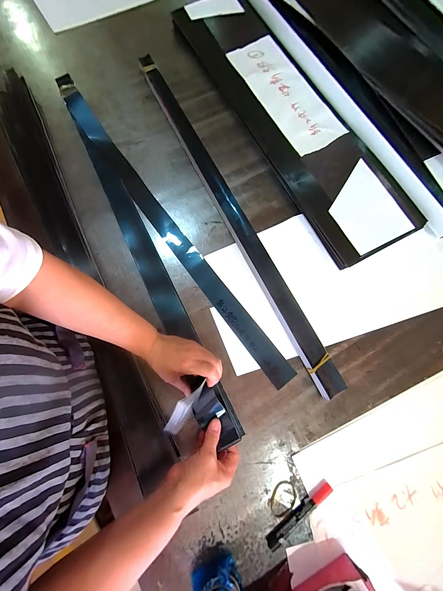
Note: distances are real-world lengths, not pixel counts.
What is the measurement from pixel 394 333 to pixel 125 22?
1085mm

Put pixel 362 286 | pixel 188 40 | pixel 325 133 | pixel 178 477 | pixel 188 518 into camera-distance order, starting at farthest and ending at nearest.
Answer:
pixel 188 40 → pixel 325 133 → pixel 362 286 → pixel 188 518 → pixel 178 477

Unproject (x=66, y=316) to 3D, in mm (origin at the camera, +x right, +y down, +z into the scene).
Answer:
(-207, 28, 331)

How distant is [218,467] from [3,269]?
36.3 centimetres

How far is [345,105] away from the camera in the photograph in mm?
620

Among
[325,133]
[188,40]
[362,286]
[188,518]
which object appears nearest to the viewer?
[188,518]

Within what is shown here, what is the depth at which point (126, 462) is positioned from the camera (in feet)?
1.490

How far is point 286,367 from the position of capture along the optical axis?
47.8 cm

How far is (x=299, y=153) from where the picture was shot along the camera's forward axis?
0.588 metres

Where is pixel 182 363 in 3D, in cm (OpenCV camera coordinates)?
(-6.2, 10.9, 39.5)

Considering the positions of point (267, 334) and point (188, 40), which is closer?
point (267, 334)

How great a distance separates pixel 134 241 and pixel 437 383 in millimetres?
669

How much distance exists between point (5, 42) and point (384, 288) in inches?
43.83

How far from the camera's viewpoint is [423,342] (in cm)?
49.8

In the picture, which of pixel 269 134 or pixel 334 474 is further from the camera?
pixel 269 134

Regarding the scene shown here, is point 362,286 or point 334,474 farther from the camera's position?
point 362,286

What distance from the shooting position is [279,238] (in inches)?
21.45

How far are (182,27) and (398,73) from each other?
995 mm

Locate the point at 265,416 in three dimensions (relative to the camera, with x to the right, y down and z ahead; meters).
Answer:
(0.080, 0.221, 0.455)

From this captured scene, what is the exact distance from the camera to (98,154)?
549 mm

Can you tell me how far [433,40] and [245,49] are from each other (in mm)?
876

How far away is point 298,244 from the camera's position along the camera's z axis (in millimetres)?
542

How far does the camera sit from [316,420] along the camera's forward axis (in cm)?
45.4
